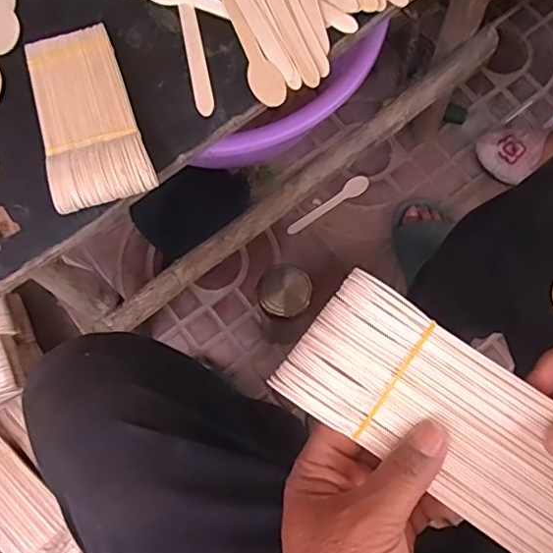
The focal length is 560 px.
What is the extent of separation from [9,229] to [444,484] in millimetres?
380

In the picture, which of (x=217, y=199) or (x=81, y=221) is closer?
(x=81, y=221)

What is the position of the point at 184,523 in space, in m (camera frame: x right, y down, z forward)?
(-0.060, 0.160, 0.360)

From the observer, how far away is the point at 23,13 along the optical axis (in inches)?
20.40

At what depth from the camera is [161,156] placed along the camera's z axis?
1.551 ft

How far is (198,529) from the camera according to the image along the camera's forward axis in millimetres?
360

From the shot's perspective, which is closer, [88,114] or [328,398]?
[328,398]

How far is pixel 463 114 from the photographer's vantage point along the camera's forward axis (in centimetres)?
96.0

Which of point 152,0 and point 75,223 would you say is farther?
point 152,0

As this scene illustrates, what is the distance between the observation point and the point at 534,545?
256mm

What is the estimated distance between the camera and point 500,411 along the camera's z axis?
0.867 ft

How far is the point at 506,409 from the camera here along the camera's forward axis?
0.264m

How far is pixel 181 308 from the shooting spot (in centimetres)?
88.1

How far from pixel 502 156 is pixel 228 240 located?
50.2 centimetres

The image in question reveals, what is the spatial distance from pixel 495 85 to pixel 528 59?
0.287 ft

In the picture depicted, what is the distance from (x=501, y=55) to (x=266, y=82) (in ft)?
2.296

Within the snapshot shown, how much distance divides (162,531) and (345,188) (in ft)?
2.232

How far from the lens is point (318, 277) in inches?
34.80

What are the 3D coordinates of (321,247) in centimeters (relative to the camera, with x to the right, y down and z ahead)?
(7.4, -4.8, 91.0)

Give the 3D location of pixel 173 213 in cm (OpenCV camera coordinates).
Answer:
(-16.5, -10.1, 90.4)

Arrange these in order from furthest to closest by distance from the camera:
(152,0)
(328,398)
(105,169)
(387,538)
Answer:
(152,0)
(105,169)
(328,398)
(387,538)

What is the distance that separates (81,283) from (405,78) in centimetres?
66.1

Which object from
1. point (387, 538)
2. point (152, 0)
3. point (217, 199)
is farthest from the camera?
point (217, 199)
